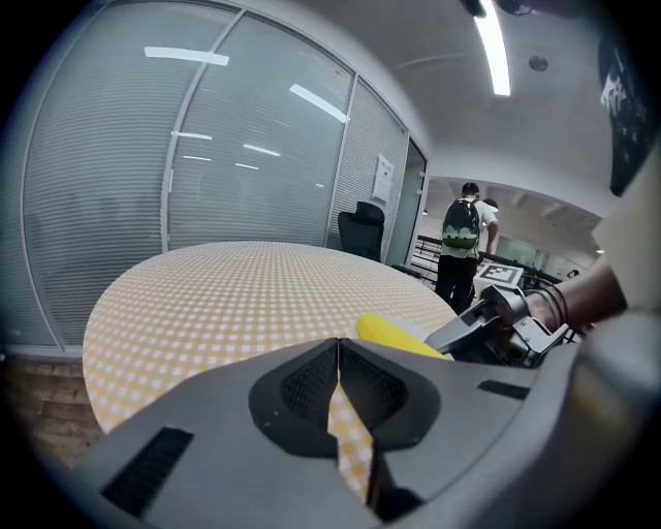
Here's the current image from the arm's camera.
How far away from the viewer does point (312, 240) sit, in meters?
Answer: 1.199 m.
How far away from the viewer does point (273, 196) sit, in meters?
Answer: 0.892 m.
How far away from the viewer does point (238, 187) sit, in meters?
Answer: 0.740 m.
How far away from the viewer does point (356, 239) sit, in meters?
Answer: 1.223 m.
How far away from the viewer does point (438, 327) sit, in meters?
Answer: 0.293 m.
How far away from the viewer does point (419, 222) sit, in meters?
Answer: 2.505 m.
